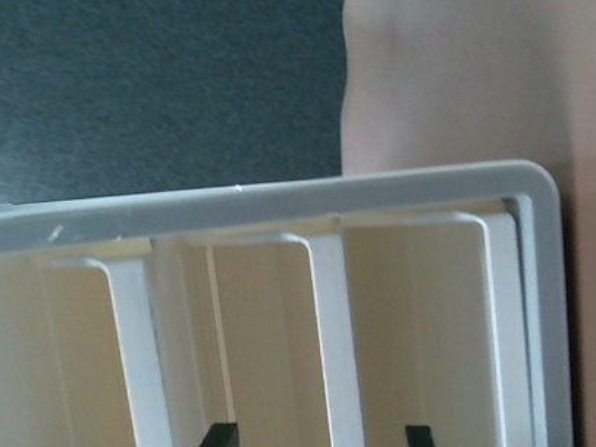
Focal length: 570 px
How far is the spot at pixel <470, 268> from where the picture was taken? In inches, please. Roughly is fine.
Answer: 9 in.
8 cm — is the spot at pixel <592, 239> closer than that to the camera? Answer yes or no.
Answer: No.
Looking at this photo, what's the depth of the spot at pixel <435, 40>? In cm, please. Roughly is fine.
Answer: 33 cm.
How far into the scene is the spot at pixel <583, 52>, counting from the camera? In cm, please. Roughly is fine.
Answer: 19 cm.
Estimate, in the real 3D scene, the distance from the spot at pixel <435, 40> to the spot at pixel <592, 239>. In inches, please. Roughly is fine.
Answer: 7 in.
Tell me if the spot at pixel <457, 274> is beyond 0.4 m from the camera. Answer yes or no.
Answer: No.
